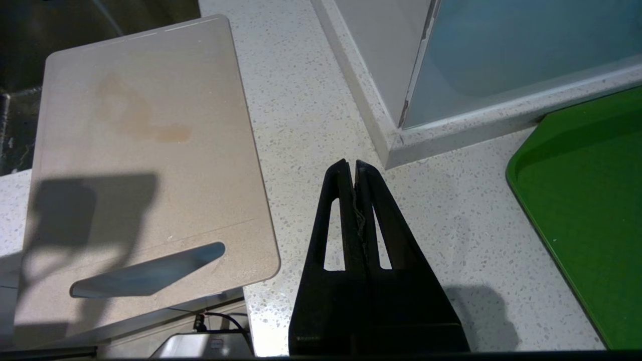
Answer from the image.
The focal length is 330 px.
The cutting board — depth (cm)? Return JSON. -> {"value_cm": 40.0}
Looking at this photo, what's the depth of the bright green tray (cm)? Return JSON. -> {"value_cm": 34.4}
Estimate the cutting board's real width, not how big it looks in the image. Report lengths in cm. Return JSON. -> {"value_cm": 27.3}
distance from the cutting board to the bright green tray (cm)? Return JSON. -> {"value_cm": 50.9}
